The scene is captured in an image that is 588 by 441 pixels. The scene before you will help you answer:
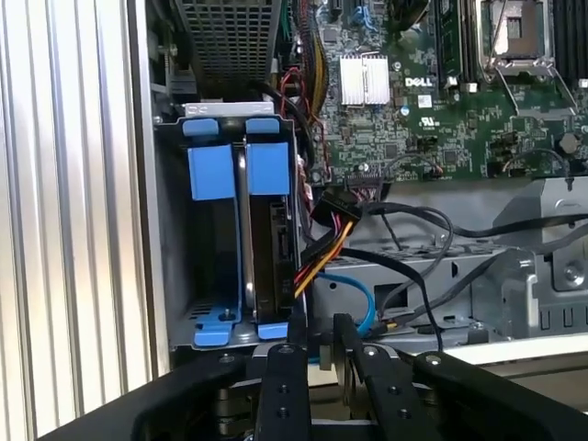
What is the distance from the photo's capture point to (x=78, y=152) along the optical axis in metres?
0.33

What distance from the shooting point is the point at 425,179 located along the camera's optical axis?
0.34 metres

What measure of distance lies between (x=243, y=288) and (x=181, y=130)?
3.56 inches

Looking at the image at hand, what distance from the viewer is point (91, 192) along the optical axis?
33.0 centimetres

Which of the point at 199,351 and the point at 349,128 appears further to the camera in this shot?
the point at 349,128

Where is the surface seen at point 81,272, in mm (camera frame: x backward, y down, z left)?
(-332, 44, 197)

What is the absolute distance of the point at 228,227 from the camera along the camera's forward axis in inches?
12.86

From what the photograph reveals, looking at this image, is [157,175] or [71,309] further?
[71,309]

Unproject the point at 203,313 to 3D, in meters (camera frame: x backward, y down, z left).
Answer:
(-0.226, 0.055, 0.057)

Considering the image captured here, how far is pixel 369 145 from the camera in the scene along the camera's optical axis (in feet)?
1.09

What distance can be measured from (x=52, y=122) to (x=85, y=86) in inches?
1.73

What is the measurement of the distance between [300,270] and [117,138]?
24.1 cm

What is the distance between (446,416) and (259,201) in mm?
126

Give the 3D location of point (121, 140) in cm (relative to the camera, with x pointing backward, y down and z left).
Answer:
(-33.2, -7.8, 15.9)

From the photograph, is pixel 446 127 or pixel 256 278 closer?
pixel 256 278

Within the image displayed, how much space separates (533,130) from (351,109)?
0.609 ft

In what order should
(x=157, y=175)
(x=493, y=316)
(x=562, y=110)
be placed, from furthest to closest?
1. (x=562, y=110)
2. (x=493, y=316)
3. (x=157, y=175)

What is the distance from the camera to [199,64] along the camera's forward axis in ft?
0.82

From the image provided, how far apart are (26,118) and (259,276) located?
28.5cm

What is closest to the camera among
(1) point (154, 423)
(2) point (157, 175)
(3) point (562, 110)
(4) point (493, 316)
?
(1) point (154, 423)

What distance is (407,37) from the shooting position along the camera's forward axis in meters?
0.34

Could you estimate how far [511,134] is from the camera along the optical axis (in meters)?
0.34

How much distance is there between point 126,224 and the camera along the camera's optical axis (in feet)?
1.10
